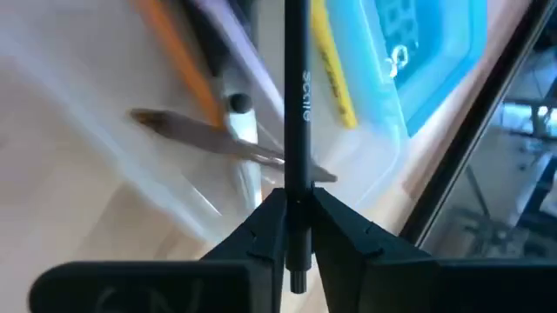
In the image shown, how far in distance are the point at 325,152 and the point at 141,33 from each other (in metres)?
0.14

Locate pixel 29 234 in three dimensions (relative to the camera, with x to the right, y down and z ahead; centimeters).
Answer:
(-10.3, 3.3, 11.6)

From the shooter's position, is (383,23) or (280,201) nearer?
(280,201)

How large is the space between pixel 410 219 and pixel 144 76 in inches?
11.80

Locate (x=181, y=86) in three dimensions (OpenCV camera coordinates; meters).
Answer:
(-0.046, -0.033, 0.136)

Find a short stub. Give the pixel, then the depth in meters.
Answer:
(297, 280), 0.101 meters

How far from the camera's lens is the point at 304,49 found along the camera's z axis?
93 millimetres

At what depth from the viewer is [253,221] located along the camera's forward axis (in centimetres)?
7.7

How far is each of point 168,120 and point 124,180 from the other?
35 millimetres

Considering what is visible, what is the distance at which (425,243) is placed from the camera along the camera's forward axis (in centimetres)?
31.8

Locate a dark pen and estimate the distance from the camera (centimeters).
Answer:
[296,103], 9.4 centimeters

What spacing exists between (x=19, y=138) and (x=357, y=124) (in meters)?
0.19

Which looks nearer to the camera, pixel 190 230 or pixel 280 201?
pixel 280 201

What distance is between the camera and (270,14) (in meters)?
0.15

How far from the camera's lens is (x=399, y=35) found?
21.7 cm

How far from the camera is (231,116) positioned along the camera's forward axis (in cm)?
14.1

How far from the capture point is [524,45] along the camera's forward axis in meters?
0.33

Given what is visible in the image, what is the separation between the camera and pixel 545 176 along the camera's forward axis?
7.855 ft

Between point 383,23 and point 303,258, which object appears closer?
point 303,258
